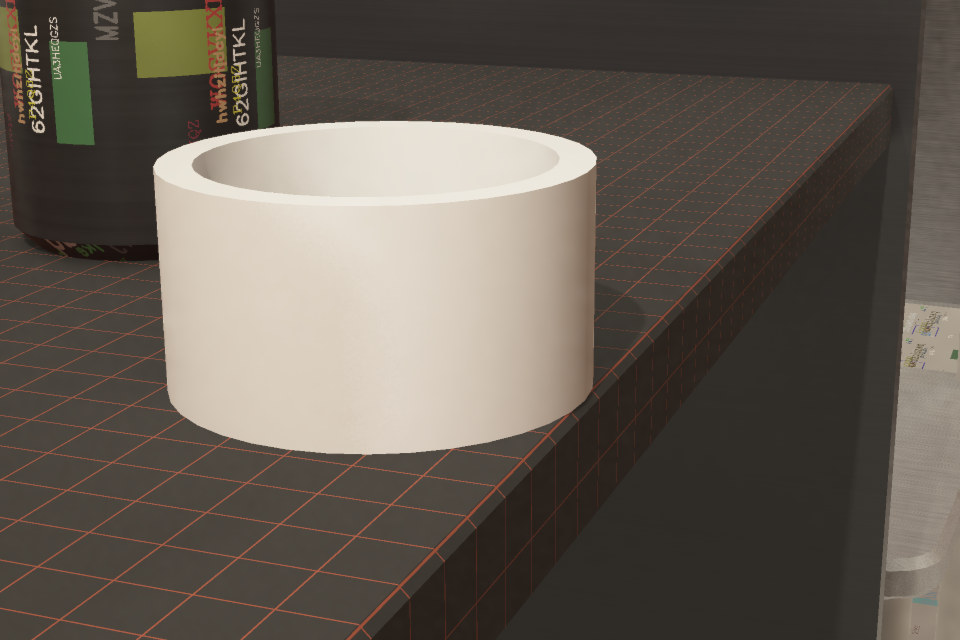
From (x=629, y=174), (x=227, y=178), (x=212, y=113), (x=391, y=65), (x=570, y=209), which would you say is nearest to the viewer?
(x=570, y=209)

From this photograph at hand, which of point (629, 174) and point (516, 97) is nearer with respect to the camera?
point (629, 174)

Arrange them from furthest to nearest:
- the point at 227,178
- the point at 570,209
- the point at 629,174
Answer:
the point at 629,174 > the point at 227,178 > the point at 570,209

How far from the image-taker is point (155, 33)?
427 mm

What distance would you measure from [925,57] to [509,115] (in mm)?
764

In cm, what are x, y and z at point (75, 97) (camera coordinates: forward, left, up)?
(43.1, 10.7, 5.9)

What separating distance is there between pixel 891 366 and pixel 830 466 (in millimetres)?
62

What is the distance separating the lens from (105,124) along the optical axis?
1.417 ft

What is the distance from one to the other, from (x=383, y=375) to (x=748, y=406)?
0.55m

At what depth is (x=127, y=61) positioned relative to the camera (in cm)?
42.7

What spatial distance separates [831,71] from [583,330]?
0.47 metres

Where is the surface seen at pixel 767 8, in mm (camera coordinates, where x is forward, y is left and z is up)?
(768, -136, 147)

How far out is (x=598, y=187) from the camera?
53.9cm

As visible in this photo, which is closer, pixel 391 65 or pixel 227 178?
pixel 227 178

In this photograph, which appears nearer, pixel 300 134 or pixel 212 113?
pixel 300 134

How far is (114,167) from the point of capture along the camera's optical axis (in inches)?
17.14

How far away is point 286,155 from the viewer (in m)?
0.37

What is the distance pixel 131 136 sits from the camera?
1.421 ft

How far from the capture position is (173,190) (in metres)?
0.31

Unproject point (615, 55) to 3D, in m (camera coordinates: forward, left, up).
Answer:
(0.801, -0.067, 0.130)

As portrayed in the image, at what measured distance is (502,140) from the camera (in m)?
0.36

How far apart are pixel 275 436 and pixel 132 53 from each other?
0.516 ft

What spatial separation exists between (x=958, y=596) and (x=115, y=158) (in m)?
1.17
